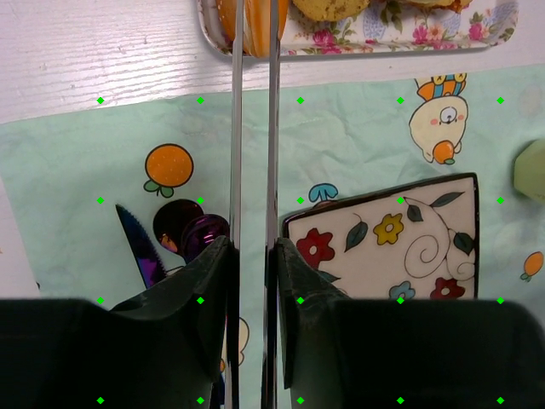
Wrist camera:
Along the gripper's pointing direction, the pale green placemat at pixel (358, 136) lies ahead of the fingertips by 6.2 inches.
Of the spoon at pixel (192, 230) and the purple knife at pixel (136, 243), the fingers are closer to the spoon.
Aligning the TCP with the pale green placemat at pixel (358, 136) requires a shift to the right.
